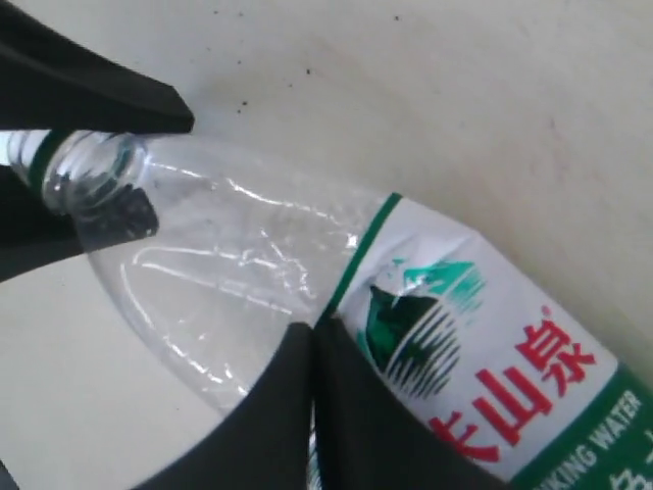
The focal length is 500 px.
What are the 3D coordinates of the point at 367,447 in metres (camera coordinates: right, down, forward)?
(0.006, 0.030, 0.068)

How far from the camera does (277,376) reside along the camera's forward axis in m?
0.090

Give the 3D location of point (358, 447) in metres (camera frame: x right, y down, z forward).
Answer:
(0.005, 0.030, 0.068)

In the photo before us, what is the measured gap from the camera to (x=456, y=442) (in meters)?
0.096

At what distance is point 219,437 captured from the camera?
0.232ft

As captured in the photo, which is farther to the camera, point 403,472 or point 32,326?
point 32,326

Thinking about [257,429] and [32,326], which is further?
[32,326]

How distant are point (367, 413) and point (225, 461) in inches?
0.93

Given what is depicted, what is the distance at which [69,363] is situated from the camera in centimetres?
18.9

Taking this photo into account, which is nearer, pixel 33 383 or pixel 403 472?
pixel 403 472

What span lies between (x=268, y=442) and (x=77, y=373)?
0.148 metres

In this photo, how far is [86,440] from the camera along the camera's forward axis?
0.198m

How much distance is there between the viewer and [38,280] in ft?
0.608

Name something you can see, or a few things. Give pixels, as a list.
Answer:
- bottle (480, 338)

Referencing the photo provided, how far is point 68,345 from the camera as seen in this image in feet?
0.610

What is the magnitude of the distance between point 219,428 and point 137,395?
11.5 centimetres

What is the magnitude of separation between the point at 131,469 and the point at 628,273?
0.178 meters

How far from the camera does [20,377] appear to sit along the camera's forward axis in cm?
21.1
